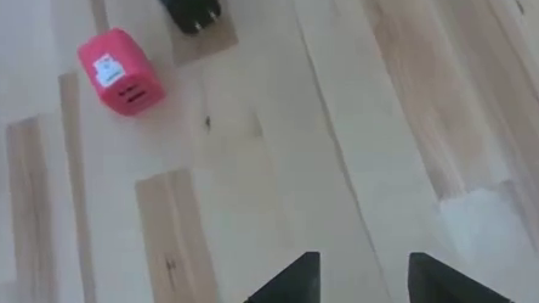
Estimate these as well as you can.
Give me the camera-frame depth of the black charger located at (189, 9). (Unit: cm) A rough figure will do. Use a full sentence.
The z-distance from the camera to the black charger located at (189, 9) is 26cm.
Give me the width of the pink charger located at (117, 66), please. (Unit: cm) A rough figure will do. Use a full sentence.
Edge to edge, the pink charger located at (117, 66) spans 4cm.
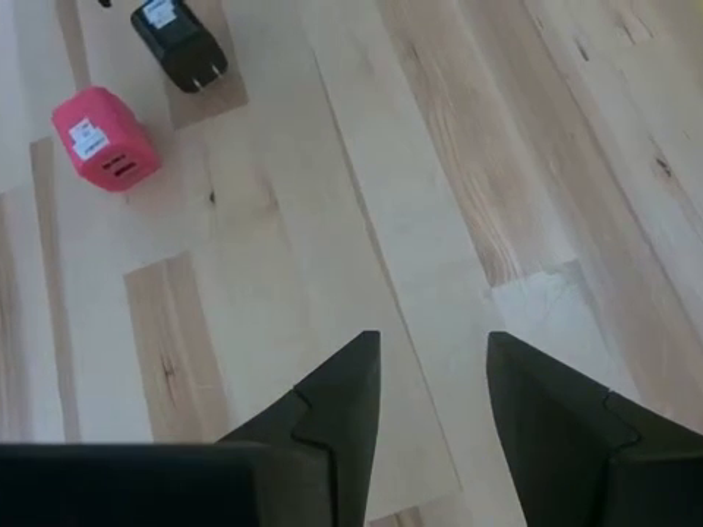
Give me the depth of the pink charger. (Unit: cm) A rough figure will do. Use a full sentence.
The z-distance from the camera to the pink charger is 24cm.
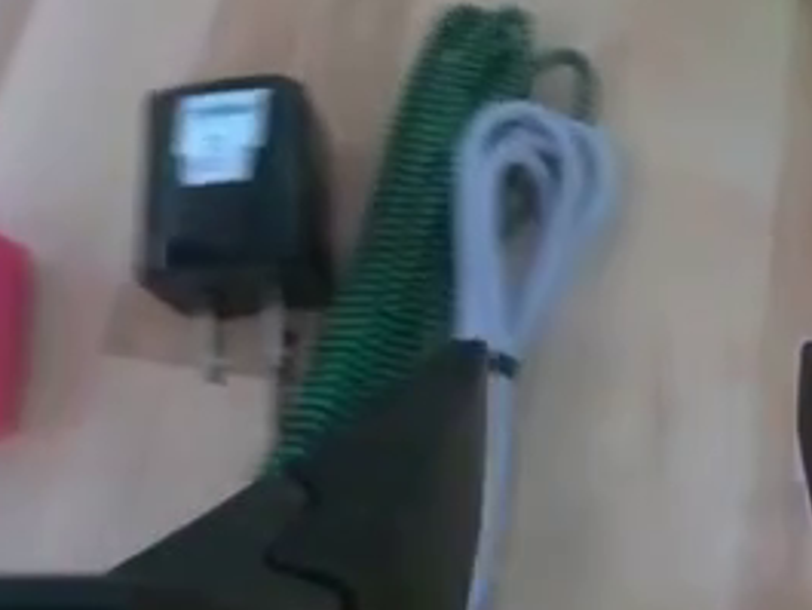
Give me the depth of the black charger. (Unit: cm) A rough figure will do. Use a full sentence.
The z-distance from the camera to the black charger is 18cm.
